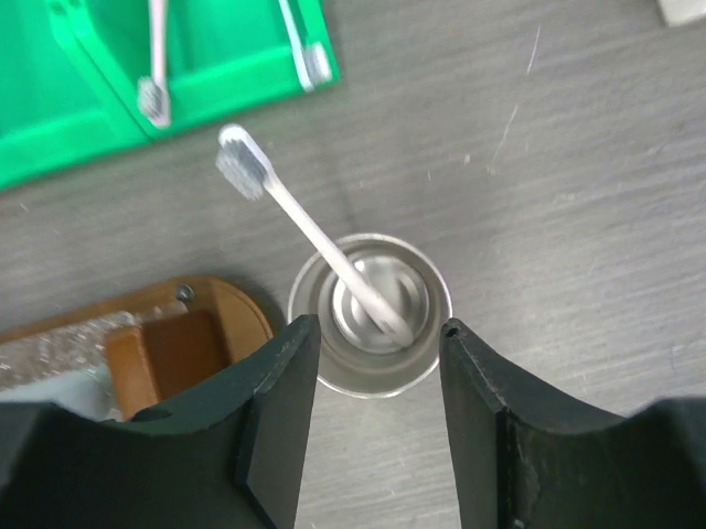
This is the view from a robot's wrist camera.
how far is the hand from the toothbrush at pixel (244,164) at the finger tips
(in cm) 7.0cm
